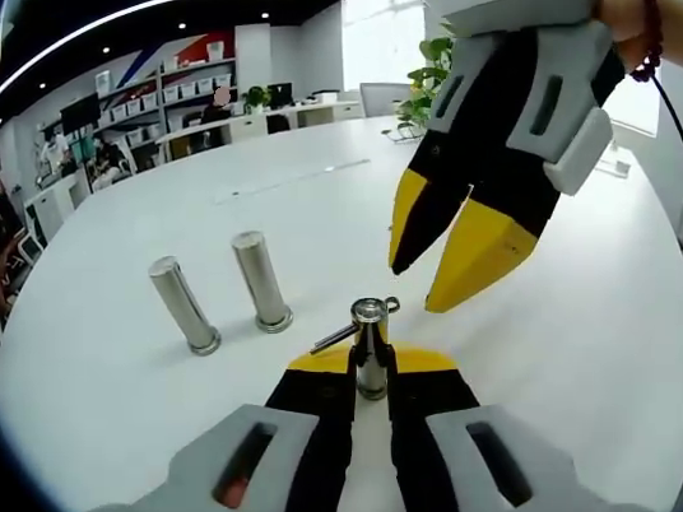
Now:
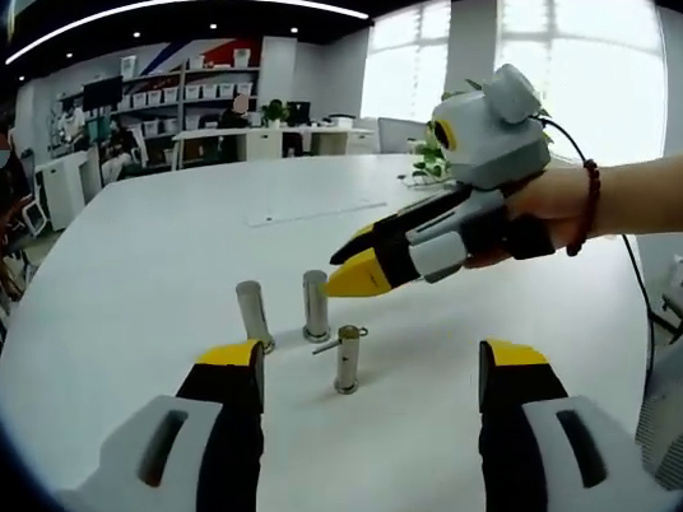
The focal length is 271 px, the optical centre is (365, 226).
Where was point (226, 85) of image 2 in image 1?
[204, 81]
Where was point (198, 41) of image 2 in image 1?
[169, 43]
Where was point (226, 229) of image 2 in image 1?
[190, 212]
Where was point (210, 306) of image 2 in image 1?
[160, 299]
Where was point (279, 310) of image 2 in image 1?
[234, 293]
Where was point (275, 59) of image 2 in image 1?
[250, 46]
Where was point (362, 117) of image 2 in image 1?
[346, 90]
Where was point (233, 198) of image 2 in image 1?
[204, 180]
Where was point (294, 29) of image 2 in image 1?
[265, 15]
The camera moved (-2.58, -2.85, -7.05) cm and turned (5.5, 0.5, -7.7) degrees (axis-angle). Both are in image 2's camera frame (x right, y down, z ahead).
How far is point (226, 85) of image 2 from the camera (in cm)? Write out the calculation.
Same point in image 1: (204, 81)
Lens distortion: too large to triangulate
Depth by eye ~ 417.6 cm
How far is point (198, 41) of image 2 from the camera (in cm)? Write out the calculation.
Same point in image 1: (169, 43)
Lens distortion: too large to triangulate
Depth by eye ~ 368.3 cm
